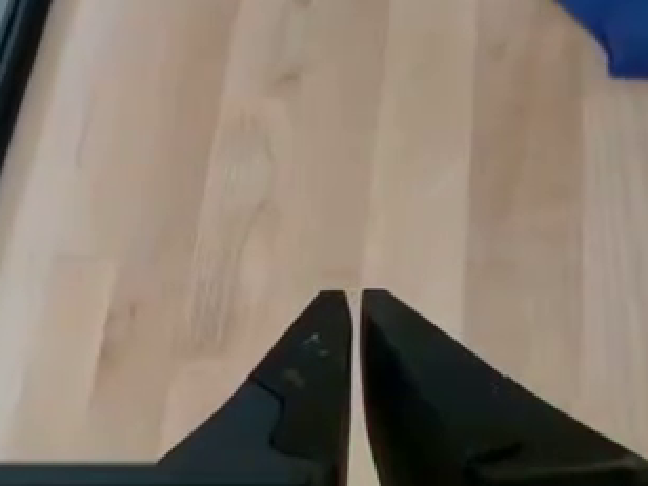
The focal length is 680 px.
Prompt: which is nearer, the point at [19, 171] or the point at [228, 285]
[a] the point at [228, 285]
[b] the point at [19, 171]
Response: [a]

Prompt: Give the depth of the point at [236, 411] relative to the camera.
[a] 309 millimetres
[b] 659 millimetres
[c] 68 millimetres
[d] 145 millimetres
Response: [c]

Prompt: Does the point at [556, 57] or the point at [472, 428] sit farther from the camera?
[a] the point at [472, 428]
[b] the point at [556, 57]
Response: [b]

